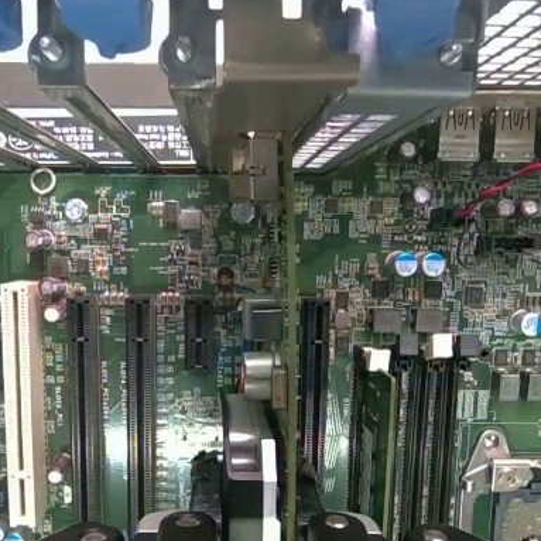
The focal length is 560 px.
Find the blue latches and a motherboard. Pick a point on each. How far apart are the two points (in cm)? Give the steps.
Blue latches: at (98, 4), depth ≈ 7.3 cm
Motherboard: at (127, 228), depth ≈ 19.6 cm
Gap across the image ≈ 2.1 cm
Depth gap = 19.6 - 7.3 = 12.3 cm
Total distance = √(gap across the image² + depth gap²) = √(2.1² + 12.3²) = 12.5 cm
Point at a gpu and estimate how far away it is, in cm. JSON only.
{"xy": [252, 513], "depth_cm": 11.9}
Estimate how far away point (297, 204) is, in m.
0.20
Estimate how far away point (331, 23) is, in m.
0.08
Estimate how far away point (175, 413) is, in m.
0.20
